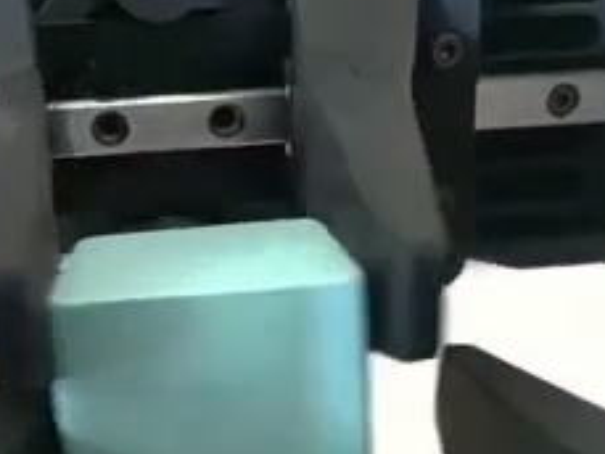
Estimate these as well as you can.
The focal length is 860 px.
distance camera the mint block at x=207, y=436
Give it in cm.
8.8
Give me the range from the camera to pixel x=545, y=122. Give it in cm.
16.4
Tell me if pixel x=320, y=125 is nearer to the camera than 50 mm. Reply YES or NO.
NO
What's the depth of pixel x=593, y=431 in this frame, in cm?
8.3
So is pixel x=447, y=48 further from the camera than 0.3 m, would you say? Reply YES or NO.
NO
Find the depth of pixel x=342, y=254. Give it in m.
0.092
